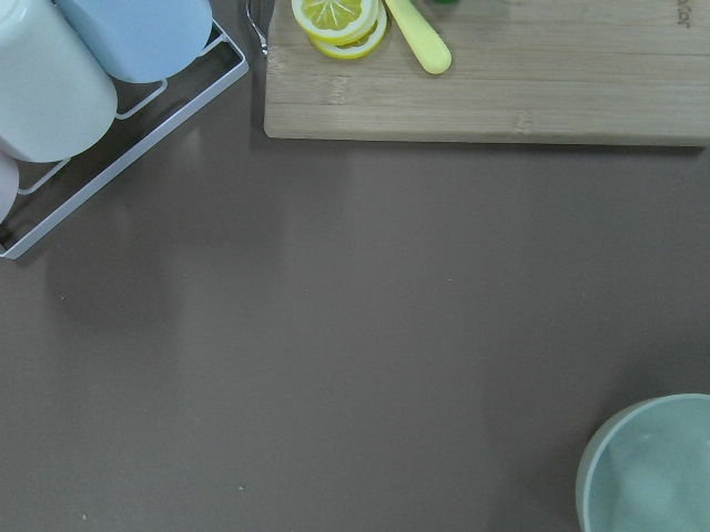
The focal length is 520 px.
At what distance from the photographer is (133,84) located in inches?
15.27

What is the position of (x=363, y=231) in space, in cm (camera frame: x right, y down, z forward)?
(0.6, -2.8, 37.9)

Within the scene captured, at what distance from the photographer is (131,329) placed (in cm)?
37.4

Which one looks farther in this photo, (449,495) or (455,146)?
(455,146)

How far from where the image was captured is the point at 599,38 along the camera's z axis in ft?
1.25

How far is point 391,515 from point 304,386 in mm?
107

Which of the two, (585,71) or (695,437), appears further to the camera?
(585,71)

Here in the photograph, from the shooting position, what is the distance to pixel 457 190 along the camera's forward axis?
15.02 inches

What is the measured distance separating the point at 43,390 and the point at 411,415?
0.867ft

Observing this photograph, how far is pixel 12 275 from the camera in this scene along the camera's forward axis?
38.0 centimetres

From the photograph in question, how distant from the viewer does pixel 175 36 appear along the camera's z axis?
288 mm

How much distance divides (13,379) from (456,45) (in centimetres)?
40.4

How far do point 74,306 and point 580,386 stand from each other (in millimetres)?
369

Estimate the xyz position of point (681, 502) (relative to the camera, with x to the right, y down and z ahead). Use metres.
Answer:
(0.226, 0.162, 0.355)

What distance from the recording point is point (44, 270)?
380 mm

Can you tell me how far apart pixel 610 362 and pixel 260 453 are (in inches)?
10.10

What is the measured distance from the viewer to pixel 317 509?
35.9cm

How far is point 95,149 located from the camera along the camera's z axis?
38.6 centimetres

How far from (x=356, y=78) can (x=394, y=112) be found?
0.124 feet

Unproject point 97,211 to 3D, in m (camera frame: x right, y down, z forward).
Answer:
(-0.192, -0.043, 0.384)
